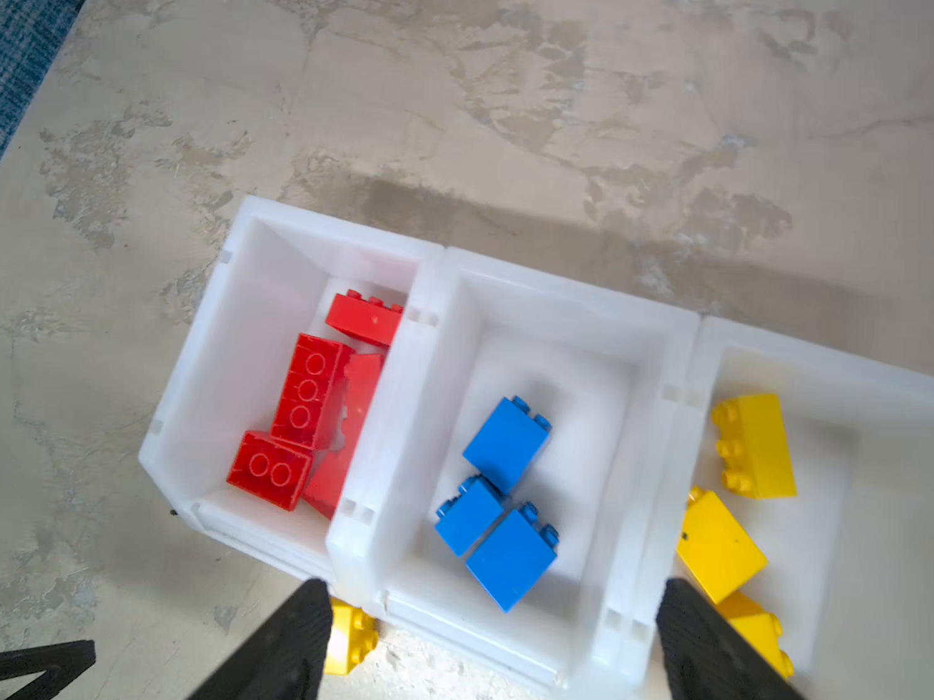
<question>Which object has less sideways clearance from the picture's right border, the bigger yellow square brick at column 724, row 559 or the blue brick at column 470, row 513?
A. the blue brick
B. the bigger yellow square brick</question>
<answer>B.</answer>
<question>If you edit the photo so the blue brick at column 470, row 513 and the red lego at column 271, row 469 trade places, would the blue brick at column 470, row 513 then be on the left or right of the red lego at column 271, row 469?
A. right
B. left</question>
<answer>B.</answer>
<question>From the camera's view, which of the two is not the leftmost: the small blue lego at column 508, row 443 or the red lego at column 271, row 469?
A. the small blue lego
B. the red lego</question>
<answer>A.</answer>
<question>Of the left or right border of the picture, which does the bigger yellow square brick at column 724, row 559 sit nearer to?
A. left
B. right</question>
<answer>B.</answer>
